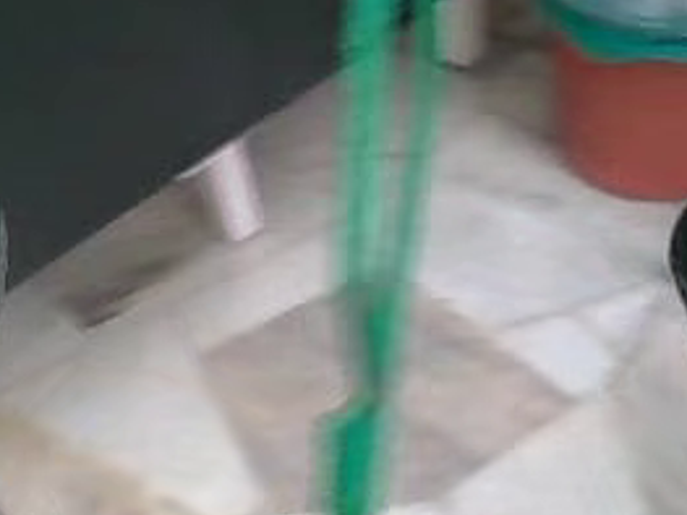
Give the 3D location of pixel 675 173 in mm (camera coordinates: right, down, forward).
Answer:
(345, -88, 1131)

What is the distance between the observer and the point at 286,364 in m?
1.075

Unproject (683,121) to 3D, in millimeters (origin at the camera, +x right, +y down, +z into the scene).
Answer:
(333, -135, 1062)

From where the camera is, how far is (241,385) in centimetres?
106.3

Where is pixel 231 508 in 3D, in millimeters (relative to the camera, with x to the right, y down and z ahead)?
(-102, 224, 976)

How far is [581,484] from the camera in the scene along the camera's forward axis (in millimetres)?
966

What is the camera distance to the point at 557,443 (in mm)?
994

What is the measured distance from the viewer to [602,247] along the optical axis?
114.4 cm

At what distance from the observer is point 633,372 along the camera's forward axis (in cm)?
103.5

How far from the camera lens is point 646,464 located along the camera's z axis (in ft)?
3.196

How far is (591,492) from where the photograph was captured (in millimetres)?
959

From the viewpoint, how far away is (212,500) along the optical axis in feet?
3.225
